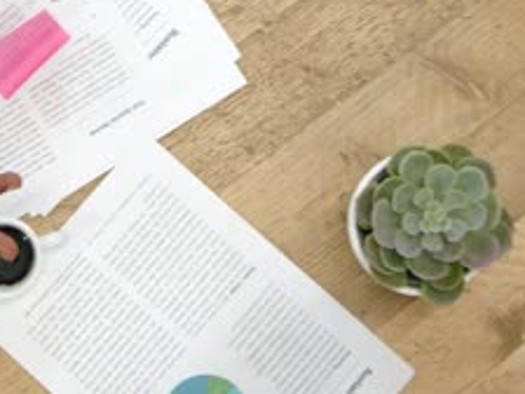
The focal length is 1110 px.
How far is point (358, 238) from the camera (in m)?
0.901
